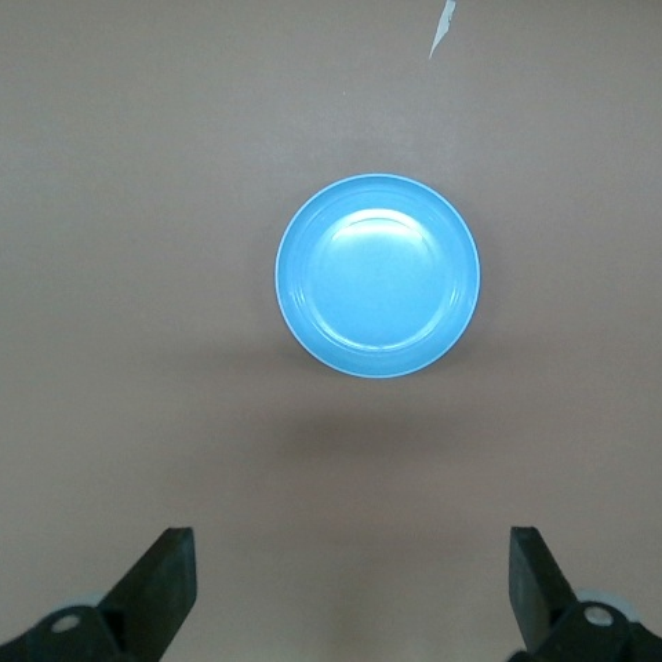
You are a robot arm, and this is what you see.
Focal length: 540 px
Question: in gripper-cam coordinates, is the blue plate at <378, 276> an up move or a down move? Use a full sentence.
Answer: In image space, the end effector points at the blue plate at <378, 276> after moving up.

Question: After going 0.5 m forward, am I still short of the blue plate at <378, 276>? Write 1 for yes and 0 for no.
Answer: 0

